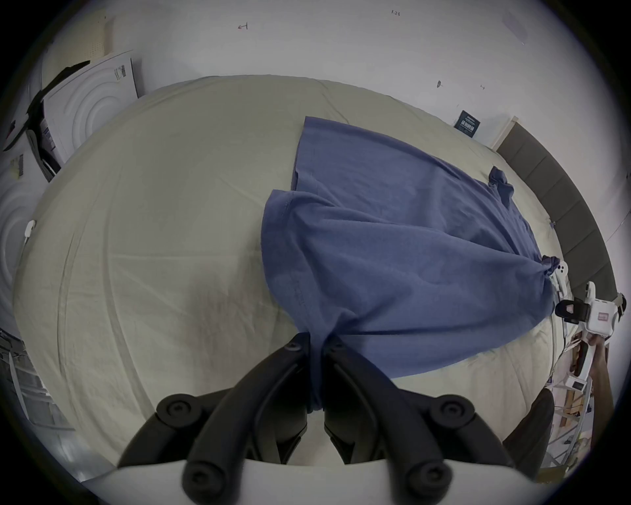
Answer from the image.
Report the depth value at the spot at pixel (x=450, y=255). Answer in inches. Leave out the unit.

7.1

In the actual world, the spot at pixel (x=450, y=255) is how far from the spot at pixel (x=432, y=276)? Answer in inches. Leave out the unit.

1.5

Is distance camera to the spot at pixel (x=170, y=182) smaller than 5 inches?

No.

